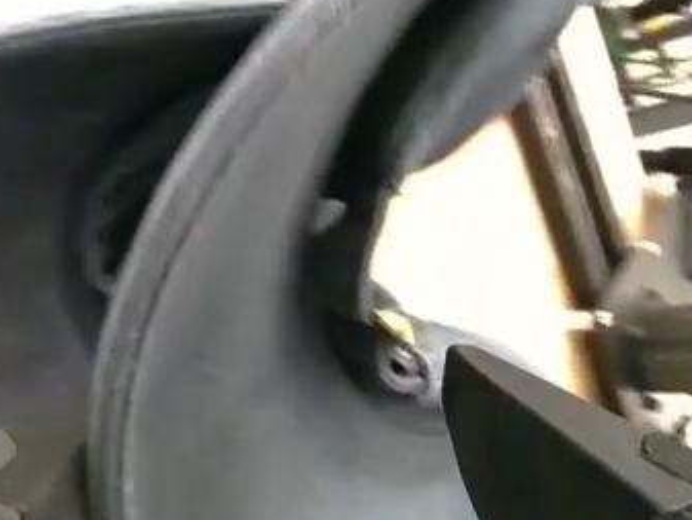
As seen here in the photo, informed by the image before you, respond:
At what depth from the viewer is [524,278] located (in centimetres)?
39.9

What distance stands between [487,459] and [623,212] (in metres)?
0.42

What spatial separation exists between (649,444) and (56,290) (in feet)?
0.49

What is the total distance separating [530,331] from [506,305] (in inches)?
1.14

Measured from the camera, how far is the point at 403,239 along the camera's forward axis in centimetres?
31.8

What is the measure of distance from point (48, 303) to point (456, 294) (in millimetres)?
222

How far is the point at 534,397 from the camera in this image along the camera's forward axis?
0.09 metres

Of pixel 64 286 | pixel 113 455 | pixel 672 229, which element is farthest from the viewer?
pixel 672 229

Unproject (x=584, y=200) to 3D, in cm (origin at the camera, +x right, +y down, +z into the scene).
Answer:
(15.2, -3.9, 45.6)

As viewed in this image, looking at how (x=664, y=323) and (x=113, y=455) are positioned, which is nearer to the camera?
(x=113, y=455)

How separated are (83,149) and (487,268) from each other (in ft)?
0.84

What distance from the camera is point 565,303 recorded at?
43.5cm

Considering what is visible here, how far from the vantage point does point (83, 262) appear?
17.7cm

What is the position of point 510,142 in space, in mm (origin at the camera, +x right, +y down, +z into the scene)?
(93, -68, 402)

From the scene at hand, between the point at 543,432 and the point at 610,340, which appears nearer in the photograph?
the point at 543,432

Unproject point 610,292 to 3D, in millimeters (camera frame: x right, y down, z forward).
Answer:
(172, 22, 464)

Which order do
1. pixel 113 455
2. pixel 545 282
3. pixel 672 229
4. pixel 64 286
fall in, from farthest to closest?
1. pixel 672 229
2. pixel 545 282
3. pixel 64 286
4. pixel 113 455

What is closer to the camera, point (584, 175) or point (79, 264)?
point (79, 264)

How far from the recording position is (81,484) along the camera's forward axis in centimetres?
6.7

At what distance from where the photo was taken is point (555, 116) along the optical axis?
17.31 inches

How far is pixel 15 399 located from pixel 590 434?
0.480 feet

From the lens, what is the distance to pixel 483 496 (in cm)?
9.7

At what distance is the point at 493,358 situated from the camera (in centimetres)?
10.4
